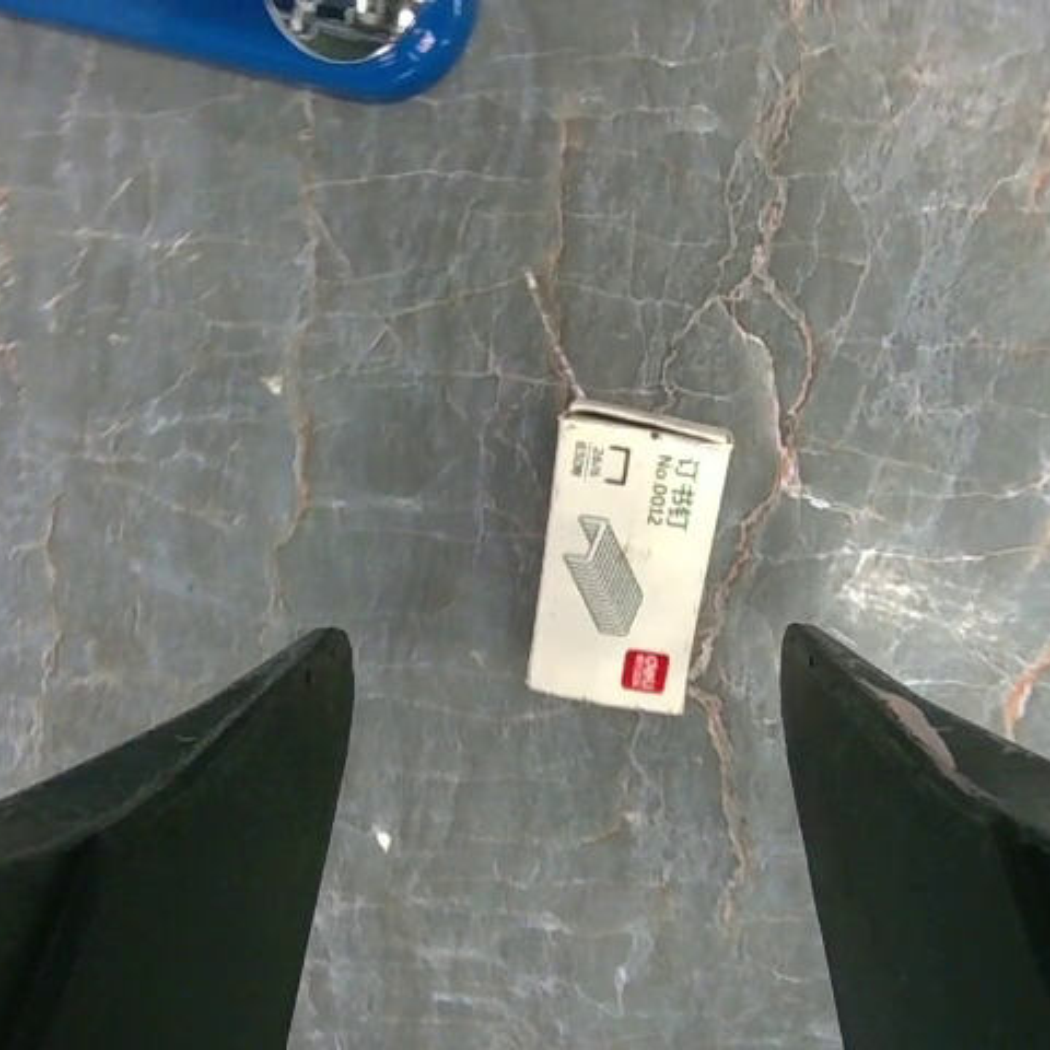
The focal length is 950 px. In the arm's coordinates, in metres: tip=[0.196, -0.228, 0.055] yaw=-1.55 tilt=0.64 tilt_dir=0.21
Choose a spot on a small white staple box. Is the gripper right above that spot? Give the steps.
Small white staple box: pixel (639, 464)
Spot straight below the gripper: (585, 587)
Offset right in the image ≈ 0.009 m
Offset up in the image ≈ 0.024 m
Image right, in the arm's axes = (cos(yaw), sin(yaw)) = (cos(-1.55), sin(-1.55)) = (0.021, -1.000)
Image up, in the arm's axes = (-sin(yaw), cos(yaw)) = (1.000, 0.021)
Move = offset right · image right + offset up · image up = 0.009 · (0.021, -1.000) + 0.024 · (1.000, 0.021) = (0.024, -0.008) m
Goal = tip + move = (0.196, -0.228) + (0.024, -0.008) = (0.220, -0.236) m
Distance to move = √(0.024² + (-0.008)²) = 0.025 m
Lined up (within 0.02 m)? 0.025 ≥ 0.02, so no
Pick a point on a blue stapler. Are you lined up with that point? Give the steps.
Blue stapler: pixel (364, 49)
Spot straight below the gripper: (585, 587)
Offset right in the image ≈ -0.039 m
Offset up in the image ≈ 0.095 m
Image right, in the arm's axes = (cos(yaw), sin(yaw)) = (cos(-1.55), sin(-1.55)) = (0.021, -1.000)
Image up, in the arm's axes = (-sin(yaw), cos(yaw)) = (1.000, 0.021)
Move = offset right · image right + offset up · image up = -0.039 · (0.021, -1.000) + 0.095 · (1.000, 0.021) = (0.094, 0.041) m
Goal = tip + move = (0.196, -0.228) + (0.094, 0.041) = (0.290, -0.187) m
Distance to move = √(0.094² + 0.041²) = 0.103 m
Lined up (within 0.02 m)? 0.103 ≥ 0.02, so no
